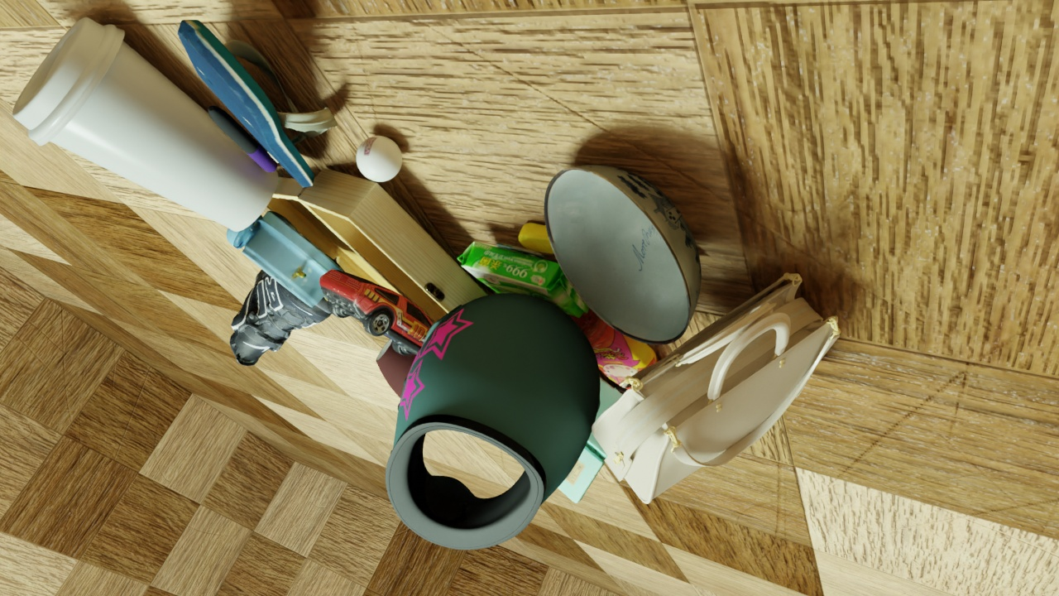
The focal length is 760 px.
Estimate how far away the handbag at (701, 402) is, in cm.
58.4
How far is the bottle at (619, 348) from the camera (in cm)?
80.2
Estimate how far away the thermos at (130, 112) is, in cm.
75.8
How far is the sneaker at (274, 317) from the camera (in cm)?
103.6
